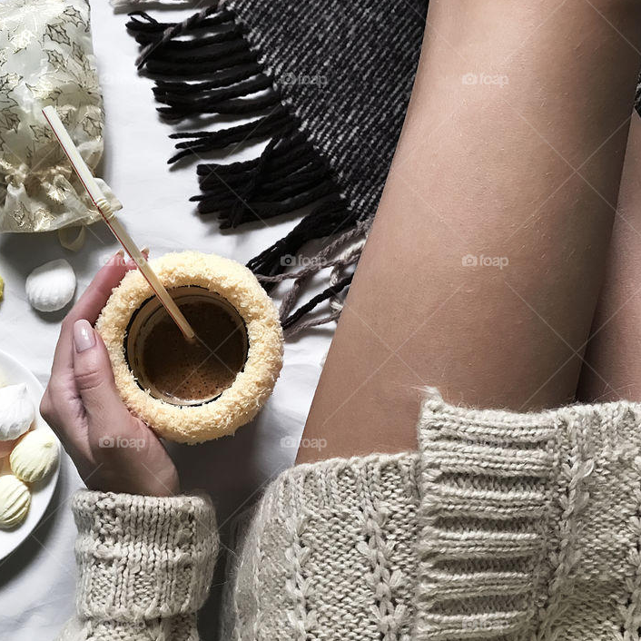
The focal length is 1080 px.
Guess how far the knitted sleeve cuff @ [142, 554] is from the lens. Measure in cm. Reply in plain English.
About 56.0cm.

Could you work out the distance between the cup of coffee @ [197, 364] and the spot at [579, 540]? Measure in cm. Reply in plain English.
It's about 23.8cm.

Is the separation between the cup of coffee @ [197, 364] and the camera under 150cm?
yes

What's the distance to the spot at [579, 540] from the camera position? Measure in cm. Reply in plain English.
The camera is 51.7cm from the spot at [579, 540].

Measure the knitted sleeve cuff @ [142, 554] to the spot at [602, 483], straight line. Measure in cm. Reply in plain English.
It comes to 23.4cm.

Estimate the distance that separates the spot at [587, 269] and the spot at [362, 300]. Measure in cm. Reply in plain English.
That's roughly 11.4cm.

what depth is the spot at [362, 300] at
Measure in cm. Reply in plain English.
Maybe 55.3cm.

